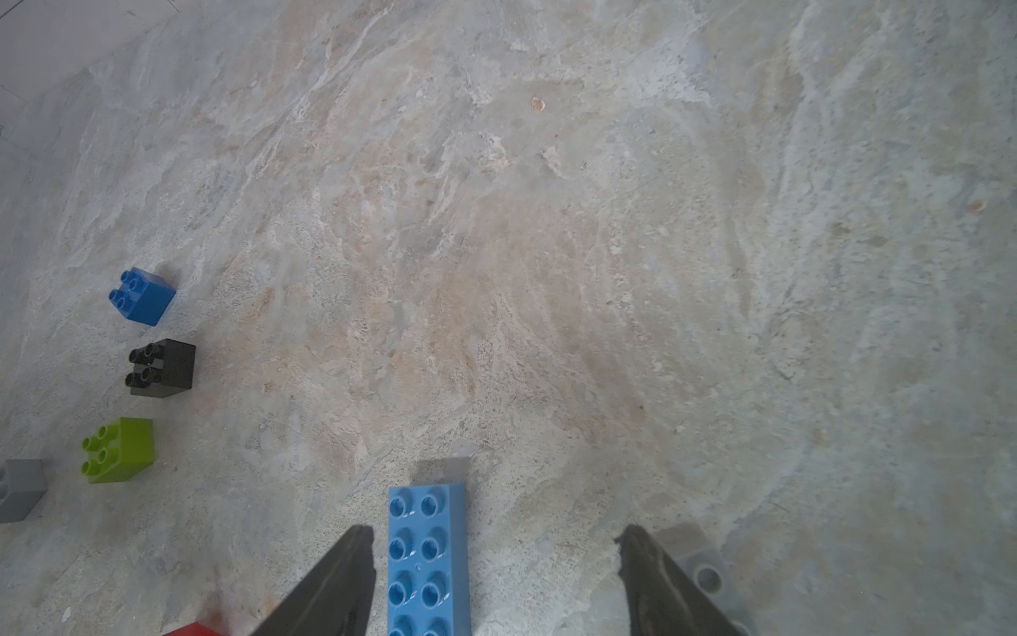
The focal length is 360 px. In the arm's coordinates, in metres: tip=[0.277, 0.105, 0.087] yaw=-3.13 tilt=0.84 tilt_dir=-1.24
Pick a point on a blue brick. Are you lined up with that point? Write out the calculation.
Blue brick: at (429, 575)
Where the gripper would land if lowered straight down: (550, 507)
Offset right in the image ≈ -0.050 m
Offset up in the image ≈ -0.025 m
Image right, in the arm's axes = (cos(yaw), sin(yaw)) = (cos(-3.13), sin(-3.13)) = (-1.000, -0.012)
Image up, in the arm's axes = (-sin(yaw), cos(yaw)) = (0.012, -1.000)
Move = offset right · image right + offset up · image up = -0.050 · (-1.000, -0.012) + (-0.025) · (0.012, -1.000) = (0.050, 0.026) m
Target = tip + move = (0.277, 0.105) + (0.050, 0.026) = (0.327, 0.131) m
Length of the move = √(0.050² + 0.026²) = 0.056 m
Lined up (within 0.02 m)? 0.056 ≥ 0.02, so no
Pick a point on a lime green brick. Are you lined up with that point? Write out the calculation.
Lime green brick: at (122, 451)
Where the gripper would land if lowered straight down: (550, 507)
Offset right in the image ≈ -0.288 m
Offset up in the image ≈ 0.022 m
Image right, in the arm's axes = (cos(yaw), sin(yaw)) = (cos(-3.13), sin(-3.13)) = (-1.000, -0.012)
Image up, in the arm's axes = (-sin(yaw), cos(yaw)) = (0.012, -1.000)
Move = offset right · image right + offset up · image up = -0.288 · (-1.000, -0.012) + 0.022 · (0.012, -1.000) = (0.288, -0.019) m
Target = tip + move = (0.277, 0.105) + (0.288, -0.019) = (0.565, 0.086) m
Length of the move = √(0.288² + (-0.019)²) = 0.289 m
Lined up (within 0.02 m)? 0.289 ≥ 0.02, so no
